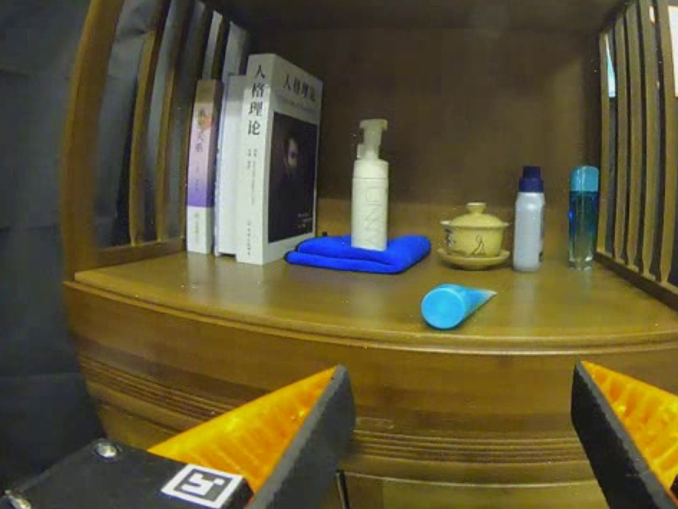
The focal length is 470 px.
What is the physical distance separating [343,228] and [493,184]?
221 mm

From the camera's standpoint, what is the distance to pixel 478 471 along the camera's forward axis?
12.00 inches

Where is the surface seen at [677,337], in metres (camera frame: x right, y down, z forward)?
(0.219, 0.076, 0.253)

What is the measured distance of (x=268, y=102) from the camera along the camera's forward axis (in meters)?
0.491

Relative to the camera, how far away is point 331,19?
0.567 metres

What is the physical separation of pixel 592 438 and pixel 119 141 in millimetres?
1135

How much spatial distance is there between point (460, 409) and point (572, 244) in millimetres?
306

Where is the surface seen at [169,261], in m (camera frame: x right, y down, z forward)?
(-0.190, 0.016, 0.504)

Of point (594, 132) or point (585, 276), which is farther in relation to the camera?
point (594, 132)

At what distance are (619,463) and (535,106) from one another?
1.911 feet

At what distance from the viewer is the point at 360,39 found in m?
0.608

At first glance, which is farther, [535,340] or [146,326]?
[146,326]

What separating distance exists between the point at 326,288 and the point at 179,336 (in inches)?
5.61

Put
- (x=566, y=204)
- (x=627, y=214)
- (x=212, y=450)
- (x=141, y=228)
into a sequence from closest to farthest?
(x=212, y=450), (x=627, y=214), (x=141, y=228), (x=566, y=204)

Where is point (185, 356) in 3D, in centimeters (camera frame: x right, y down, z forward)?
(-12.6, 9.6, 36.0)

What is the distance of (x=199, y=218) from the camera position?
1.828 ft

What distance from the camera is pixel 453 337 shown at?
30.0 cm

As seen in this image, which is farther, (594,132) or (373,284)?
(594,132)

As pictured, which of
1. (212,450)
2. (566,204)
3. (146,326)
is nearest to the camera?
(212,450)

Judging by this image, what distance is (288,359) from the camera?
0.331m

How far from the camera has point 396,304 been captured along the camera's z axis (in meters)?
0.376

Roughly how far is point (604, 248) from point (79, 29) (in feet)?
3.787

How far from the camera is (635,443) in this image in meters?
0.090
